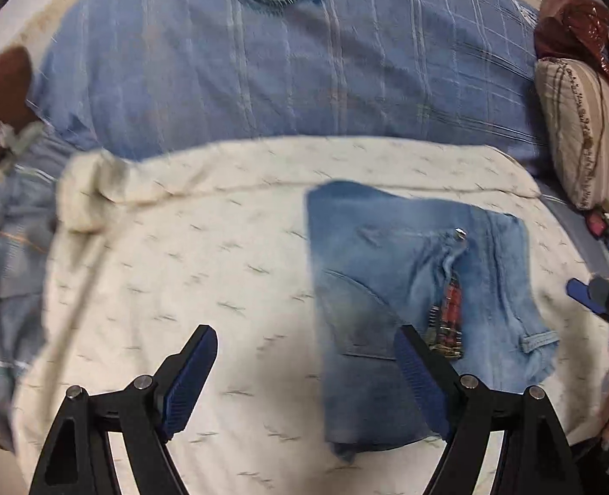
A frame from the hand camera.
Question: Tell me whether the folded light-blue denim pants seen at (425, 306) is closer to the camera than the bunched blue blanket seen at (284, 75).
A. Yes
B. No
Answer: A. Yes

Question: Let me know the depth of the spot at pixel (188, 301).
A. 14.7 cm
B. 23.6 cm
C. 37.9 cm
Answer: B. 23.6 cm

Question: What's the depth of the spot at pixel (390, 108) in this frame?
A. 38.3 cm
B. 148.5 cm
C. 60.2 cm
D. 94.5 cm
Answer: A. 38.3 cm

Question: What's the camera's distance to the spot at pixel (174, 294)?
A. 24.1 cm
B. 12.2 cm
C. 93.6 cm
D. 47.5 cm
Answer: A. 24.1 cm

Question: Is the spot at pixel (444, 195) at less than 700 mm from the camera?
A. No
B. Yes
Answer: B. Yes

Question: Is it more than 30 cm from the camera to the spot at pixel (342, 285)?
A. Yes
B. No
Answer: B. No

